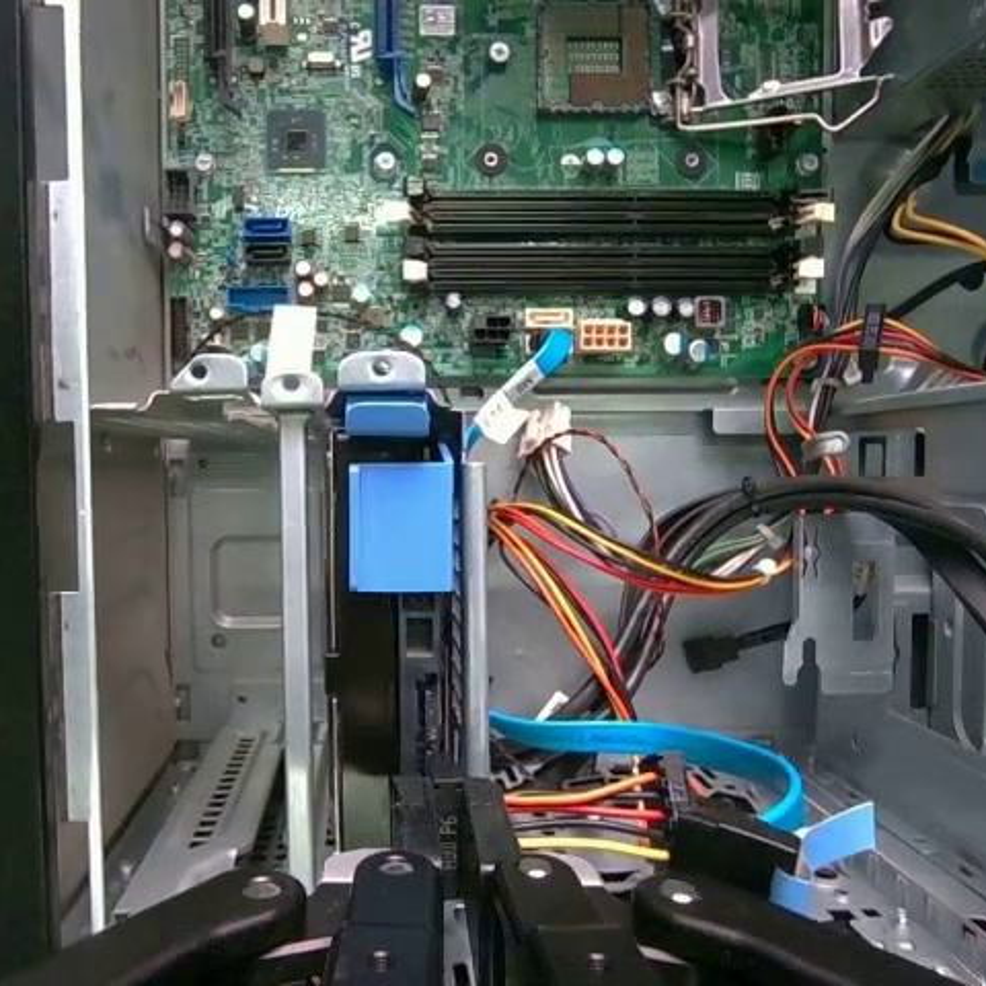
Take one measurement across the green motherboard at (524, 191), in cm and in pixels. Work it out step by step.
Real span ~ 23.4 cm
Edges: (167, 191), (812, 191)
Span in pixels = 812 - 167 = 645 px
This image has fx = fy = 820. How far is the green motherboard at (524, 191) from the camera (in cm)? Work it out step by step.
Depth = focal length * real span / span in pixels = 820 * 23.4 / 645 = 29.7 cm
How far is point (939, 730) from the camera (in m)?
0.247
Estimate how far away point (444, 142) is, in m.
0.299
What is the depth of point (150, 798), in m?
0.263
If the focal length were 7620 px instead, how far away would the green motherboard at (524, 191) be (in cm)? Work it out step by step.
Depth = focal length * real span / span in pixels = 7620 * 23.4 / 645 = 276.4 cm
